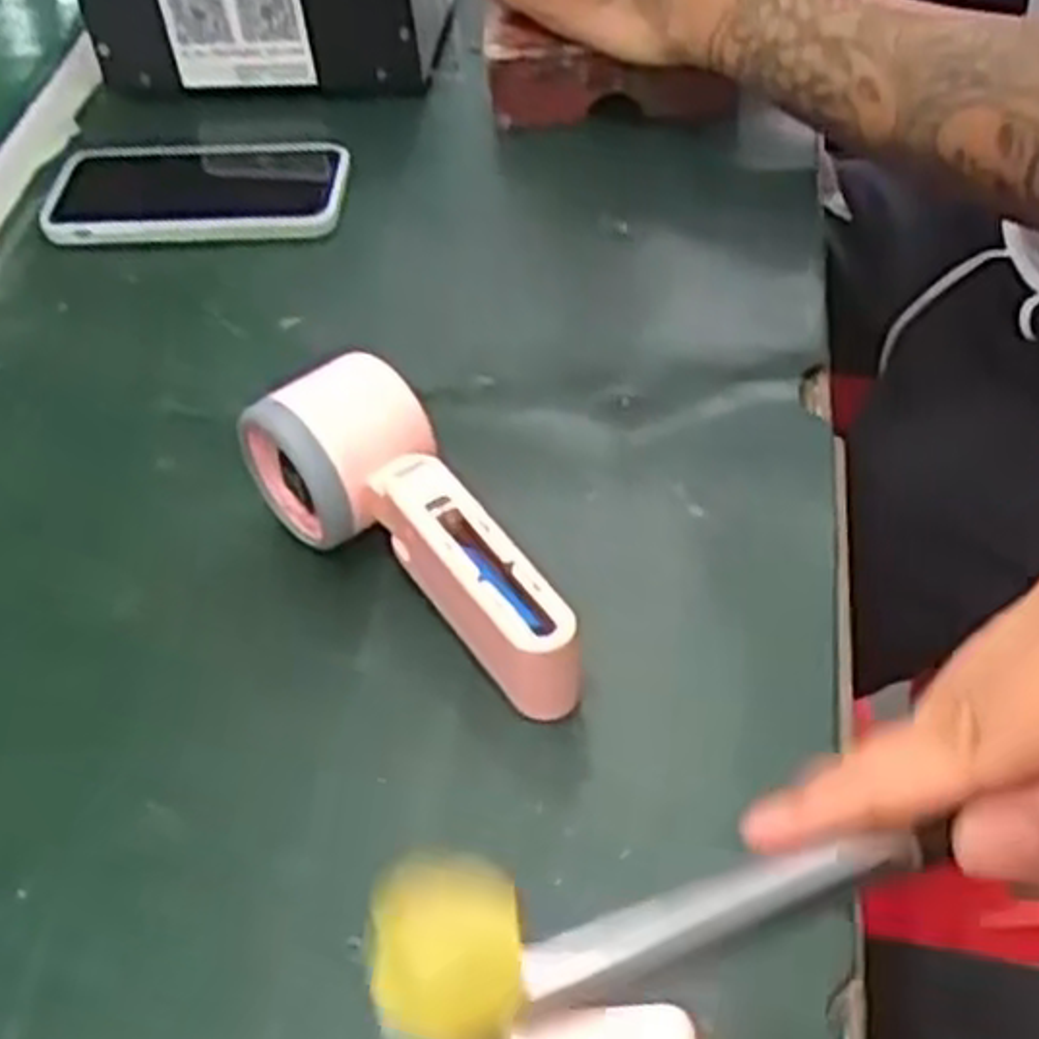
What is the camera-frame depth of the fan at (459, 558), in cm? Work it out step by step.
Edge pixels: (292, 379), (542, 723)
True size parallel to the image plane ≈ 14.7 cm
Apparent size = √((542 - 292)² + (723 - 379)²) = 425 px
Focal length ≈ 1360 px
Depth = focal length · true size / apparent size = 1360 · 14.7 / 425 = 47.0 cm
